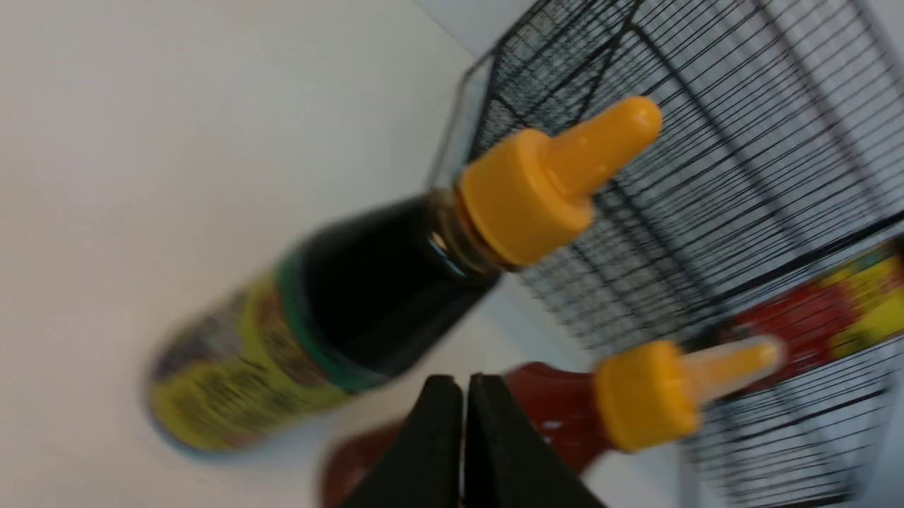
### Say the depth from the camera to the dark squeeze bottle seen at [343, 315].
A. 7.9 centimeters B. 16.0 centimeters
B.

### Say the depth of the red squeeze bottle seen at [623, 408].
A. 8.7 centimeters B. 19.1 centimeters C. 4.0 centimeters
B.

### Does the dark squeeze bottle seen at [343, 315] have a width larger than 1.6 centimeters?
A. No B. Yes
B.

